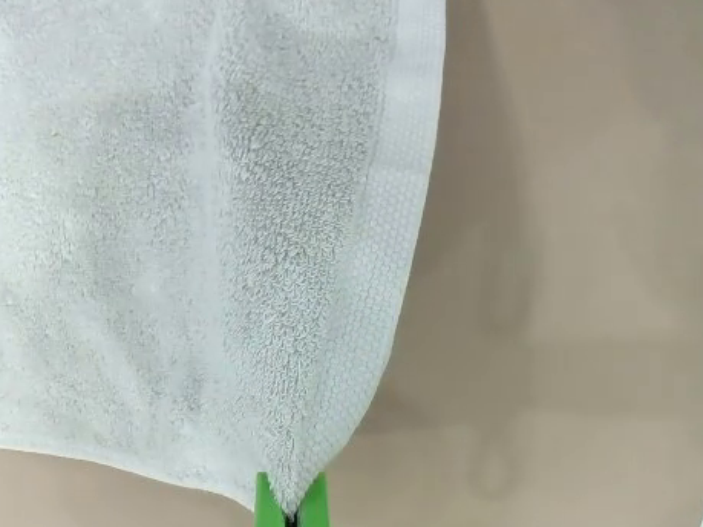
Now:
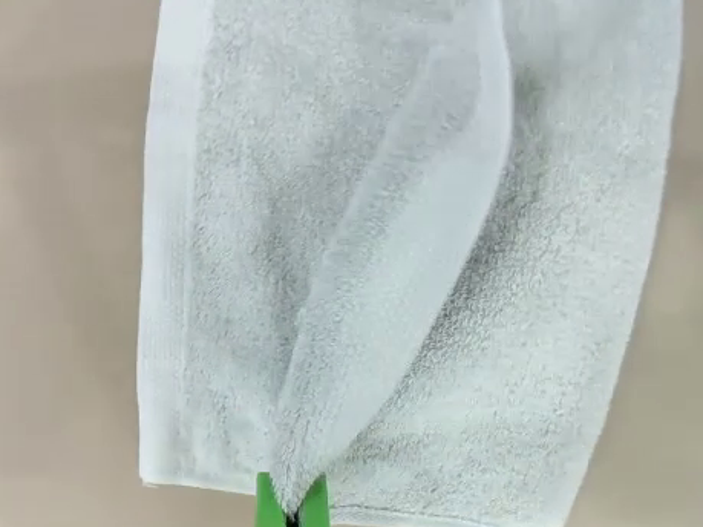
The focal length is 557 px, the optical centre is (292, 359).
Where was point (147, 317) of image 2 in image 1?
out of view
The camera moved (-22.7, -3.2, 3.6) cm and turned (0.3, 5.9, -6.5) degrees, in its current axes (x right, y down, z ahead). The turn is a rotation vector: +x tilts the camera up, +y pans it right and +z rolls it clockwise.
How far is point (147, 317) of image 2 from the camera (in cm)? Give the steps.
In image 1: out of view, so can't triangulate
Depth: about 20.0 cm
